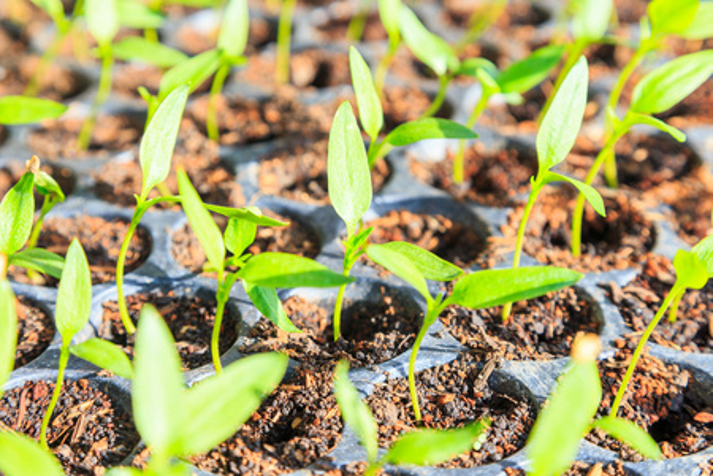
(1) Length of the green sprout @ [556, 149] (longest side) (centimetres)? Digits only.
Solution: 6.1
(2) Can the hand, opened 2 cm, get around the seedling in tray cell @ [463, 287]?
Solution: Nope
(3) would the green leaf @ [157, 384] be more than 2.1 cm across
Solution: Nope
(4) Give me a length estimate for the plant stem @ [642, 345]. Answer in centimetres. Digits only.
Solution: 3.2
(5) Can the hand, opened 0.8 cm, get around the green sprout @ [556, 149]?
Solution: Nope
(6) How big is the green leaf @ [157, 384] along its longest side (centimetres)? Digits only.
Solution: 2.6
